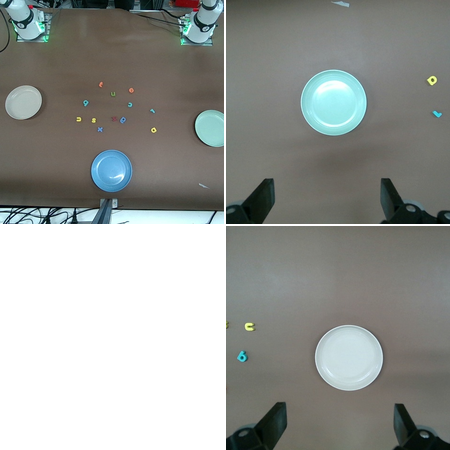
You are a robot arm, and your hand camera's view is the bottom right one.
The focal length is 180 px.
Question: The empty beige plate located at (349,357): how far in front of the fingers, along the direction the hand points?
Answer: 39.1 cm

